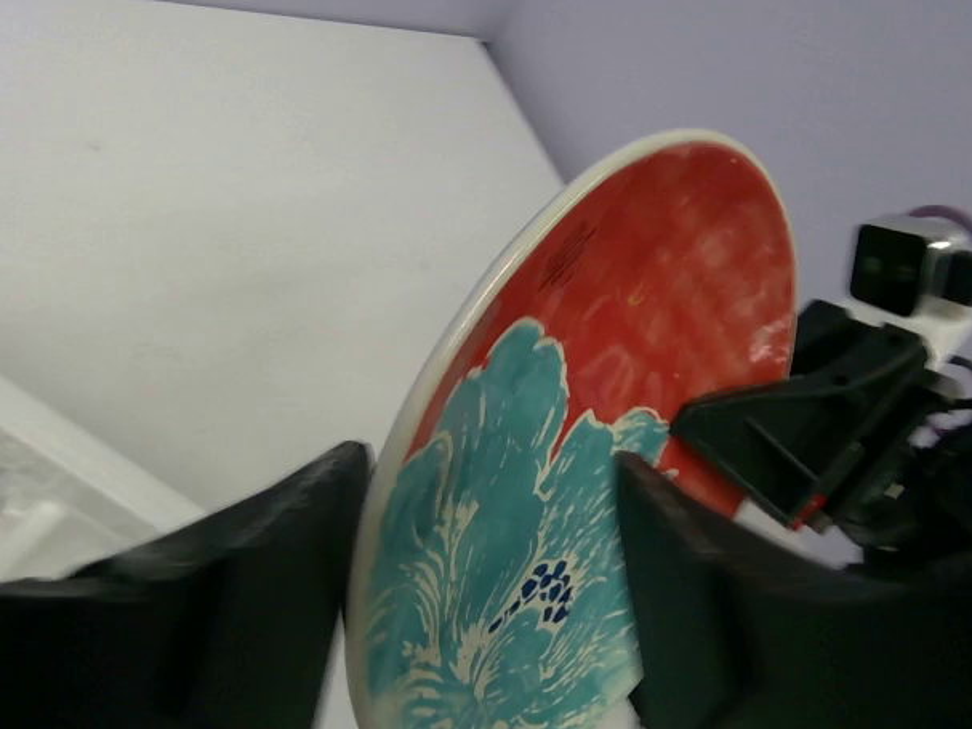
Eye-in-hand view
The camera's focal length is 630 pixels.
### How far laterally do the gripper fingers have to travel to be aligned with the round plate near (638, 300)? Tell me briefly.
For the round plate: 44 mm to the right.

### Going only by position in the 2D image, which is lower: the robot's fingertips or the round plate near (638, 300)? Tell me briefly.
In the 2D image, the robot's fingertips appear lower than the round plate near (638, 300).

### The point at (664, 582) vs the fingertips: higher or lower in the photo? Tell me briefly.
The point at (664, 582) is lower in the photo.

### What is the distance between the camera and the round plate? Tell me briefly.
Estimated at 193 mm.

